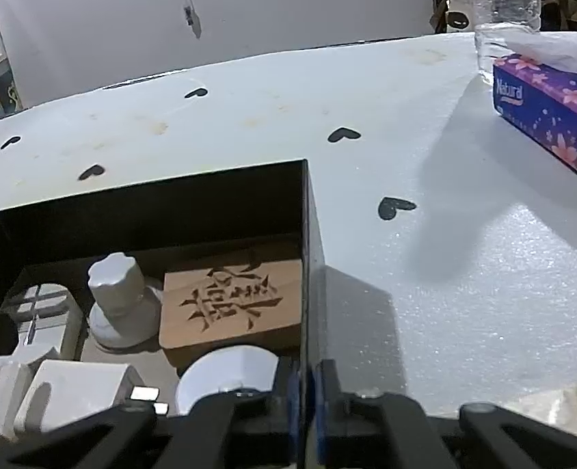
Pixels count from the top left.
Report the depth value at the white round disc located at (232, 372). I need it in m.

roughly 0.218 metres

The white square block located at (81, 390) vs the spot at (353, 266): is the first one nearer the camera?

yes

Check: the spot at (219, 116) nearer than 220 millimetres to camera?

no

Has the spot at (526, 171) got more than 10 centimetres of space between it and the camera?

yes

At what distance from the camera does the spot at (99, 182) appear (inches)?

roughly 17.2 inches

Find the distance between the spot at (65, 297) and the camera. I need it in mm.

roughly 274 millimetres

